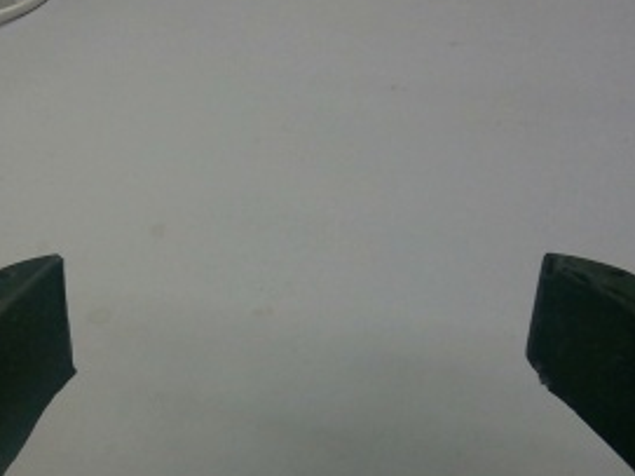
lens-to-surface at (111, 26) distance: 317 millimetres.
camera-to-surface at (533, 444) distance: 143 millimetres.
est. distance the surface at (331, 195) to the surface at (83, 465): 129 millimetres.
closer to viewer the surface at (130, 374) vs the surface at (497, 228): The surface at (130, 374).
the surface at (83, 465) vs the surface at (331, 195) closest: The surface at (83, 465).
